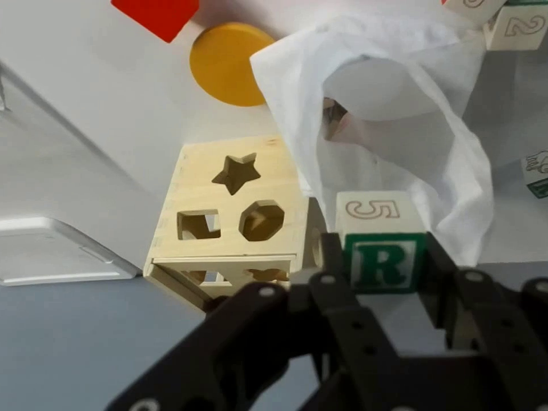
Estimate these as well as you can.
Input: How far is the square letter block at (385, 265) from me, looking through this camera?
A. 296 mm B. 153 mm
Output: B
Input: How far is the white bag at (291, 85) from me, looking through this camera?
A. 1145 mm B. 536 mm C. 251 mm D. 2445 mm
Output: C
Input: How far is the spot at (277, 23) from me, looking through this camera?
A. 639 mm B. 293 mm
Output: B
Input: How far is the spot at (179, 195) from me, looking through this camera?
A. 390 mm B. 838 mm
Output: A
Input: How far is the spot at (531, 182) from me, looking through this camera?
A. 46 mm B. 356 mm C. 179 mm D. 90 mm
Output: B
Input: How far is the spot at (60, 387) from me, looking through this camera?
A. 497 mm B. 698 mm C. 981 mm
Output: B
